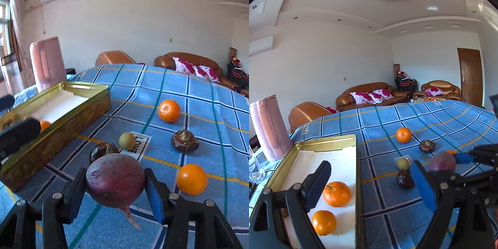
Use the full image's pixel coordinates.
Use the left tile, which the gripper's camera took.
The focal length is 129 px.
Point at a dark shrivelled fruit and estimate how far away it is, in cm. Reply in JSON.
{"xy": [102, 150], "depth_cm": 15.6}
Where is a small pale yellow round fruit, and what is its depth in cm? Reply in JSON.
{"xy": [126, 141], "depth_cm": 18.5}
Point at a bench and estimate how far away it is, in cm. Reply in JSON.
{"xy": [204, 150], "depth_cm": 17.7}
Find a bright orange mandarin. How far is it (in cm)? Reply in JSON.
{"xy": [192, 179], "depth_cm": 11.6}
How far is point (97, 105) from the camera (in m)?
0.25
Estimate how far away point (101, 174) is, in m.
0.09
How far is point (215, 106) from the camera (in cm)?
25.8
